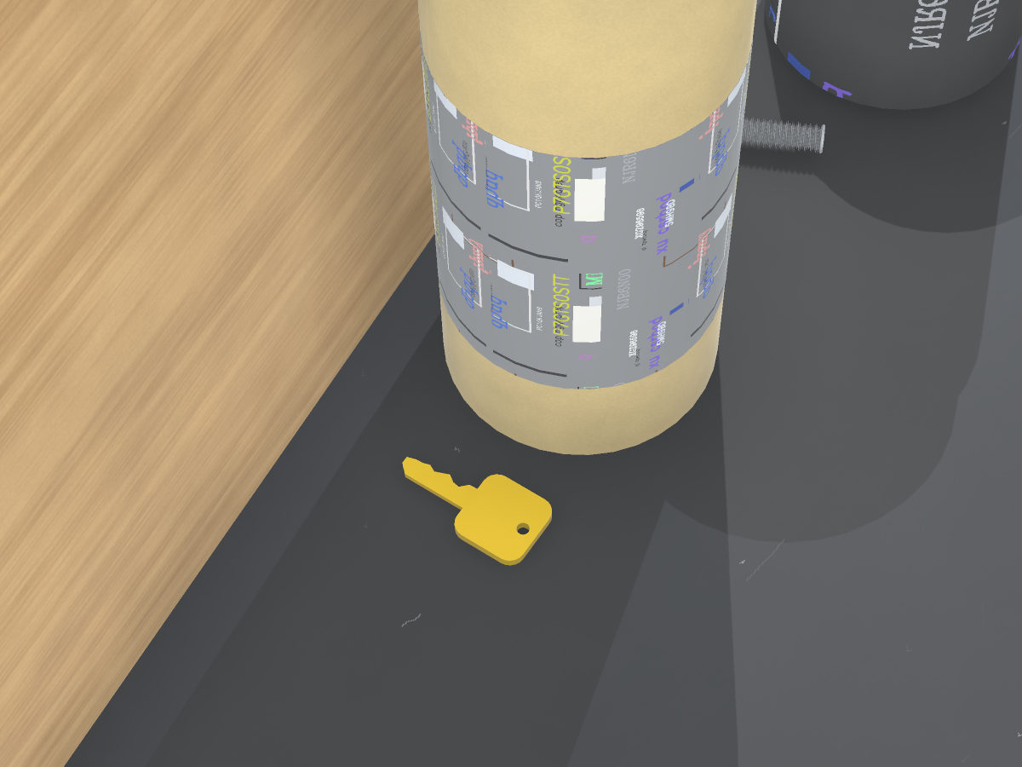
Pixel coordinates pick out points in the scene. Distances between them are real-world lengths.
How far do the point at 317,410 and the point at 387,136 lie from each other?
3.75 inches

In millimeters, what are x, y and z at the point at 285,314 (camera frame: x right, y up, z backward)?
(-66, 20, -695)

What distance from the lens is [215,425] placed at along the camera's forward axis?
2.241 ft

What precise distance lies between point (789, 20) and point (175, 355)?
26.8 cm

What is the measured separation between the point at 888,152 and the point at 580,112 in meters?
0.234

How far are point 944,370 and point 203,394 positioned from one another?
9.46 inches

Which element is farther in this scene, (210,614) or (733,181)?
(210,614)

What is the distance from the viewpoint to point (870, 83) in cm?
79.1

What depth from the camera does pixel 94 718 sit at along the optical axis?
695 mm

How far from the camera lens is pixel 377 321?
76.6cm

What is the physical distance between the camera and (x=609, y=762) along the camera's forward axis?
0.688 meters

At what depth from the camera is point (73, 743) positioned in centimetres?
68.9

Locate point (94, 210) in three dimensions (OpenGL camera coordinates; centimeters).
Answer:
(-9.8, 4.0, -55.8)

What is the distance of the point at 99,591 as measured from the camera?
65.8 cm

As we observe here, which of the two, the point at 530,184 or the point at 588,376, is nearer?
the point at 530,184

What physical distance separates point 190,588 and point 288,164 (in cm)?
14.4

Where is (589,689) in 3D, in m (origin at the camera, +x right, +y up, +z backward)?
(0.023, -0.090, -0.700)

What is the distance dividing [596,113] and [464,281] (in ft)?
0.355

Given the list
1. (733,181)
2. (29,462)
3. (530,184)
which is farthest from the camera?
(733,181)

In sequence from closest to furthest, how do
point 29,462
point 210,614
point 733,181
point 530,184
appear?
point 29,462 < point 530,184 < point 733,181 < point 210,614

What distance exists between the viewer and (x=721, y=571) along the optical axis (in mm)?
719

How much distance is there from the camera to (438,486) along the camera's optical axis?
0.732m
